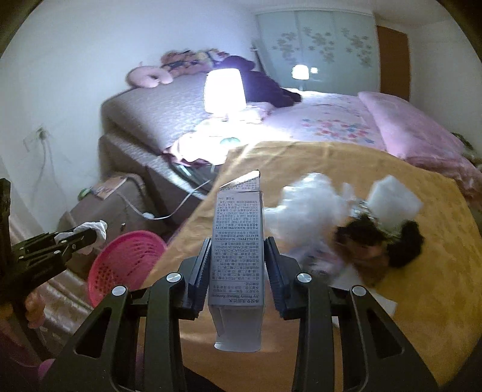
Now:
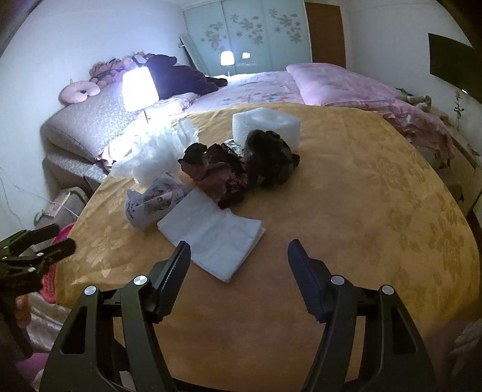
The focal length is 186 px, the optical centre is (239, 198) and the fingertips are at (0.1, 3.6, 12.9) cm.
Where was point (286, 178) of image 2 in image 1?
[409, 262]
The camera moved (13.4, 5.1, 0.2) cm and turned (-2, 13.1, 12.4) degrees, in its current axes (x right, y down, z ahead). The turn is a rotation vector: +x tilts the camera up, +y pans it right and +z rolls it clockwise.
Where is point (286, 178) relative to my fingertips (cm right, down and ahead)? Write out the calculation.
Match in image 1: (409, 262)
Lens distortion: too large to triangulate
Estimated depth ~ 19.7 cm
Right of the camera = (x - centre x) * depth / focal length = (286 - 239) * 19.7 / 186 = 5.0 cm
Down from the camera = (y - centre y) * depth / focal length = (178 - 198) * 19.7 / 186 = -2.1 cm
From the fingertips = (right, down, depth) - fingertips = (5.0, -2.1, 19.7) - (0.1, 3.6, 12.9) = (4.9, -5.7, 6.8) cm
Would closing now pinch that exact spot? no
